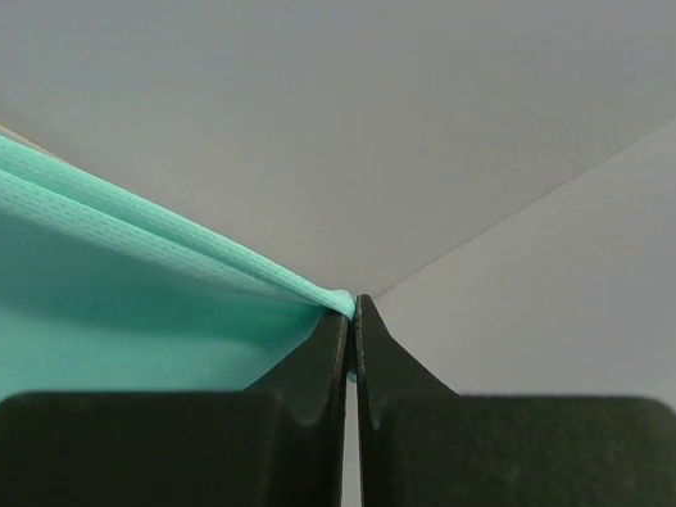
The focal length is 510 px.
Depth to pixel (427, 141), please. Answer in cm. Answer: It's roughly 52.6cm from the lens.
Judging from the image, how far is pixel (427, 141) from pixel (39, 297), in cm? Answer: The distance is about 44.1cm.
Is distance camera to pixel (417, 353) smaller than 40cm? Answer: no
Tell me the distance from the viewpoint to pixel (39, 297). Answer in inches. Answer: It's roughly 5.7in from the lens.
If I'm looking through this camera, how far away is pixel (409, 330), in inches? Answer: The camera is 25.0in from pixel (409, 330).
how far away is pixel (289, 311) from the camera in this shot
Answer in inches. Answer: It's about 5.9in away.
